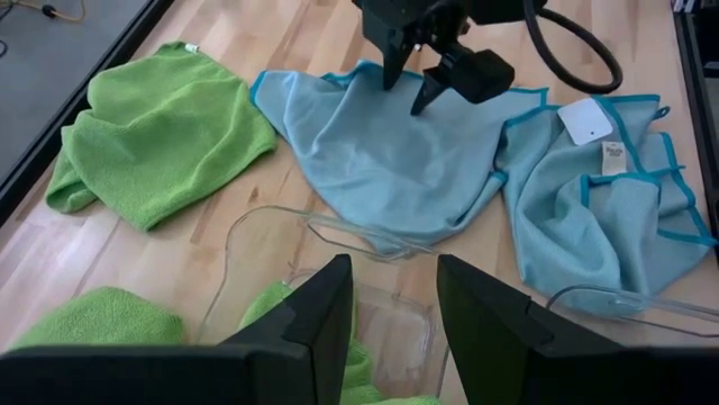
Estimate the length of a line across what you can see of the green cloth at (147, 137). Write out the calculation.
True size ≈ 25.9 cm
Endpoints: (46, 195), (244, 82)
Size in pixels = sqrt((244 - 46)^2 + (195 - 82)^2) = 228 px
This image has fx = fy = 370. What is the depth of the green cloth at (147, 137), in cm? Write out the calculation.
Distance = focal length * true size / size in pixels = 370 * 25.9 / 228 = 42.0 cm
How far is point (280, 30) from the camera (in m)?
0.523
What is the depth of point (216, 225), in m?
0.386
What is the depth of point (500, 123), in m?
0.383
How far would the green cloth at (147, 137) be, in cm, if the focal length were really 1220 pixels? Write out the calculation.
Distance = focal length * true size / size in pixels = 1220 * 25.9 / 228 = 138.6 cm
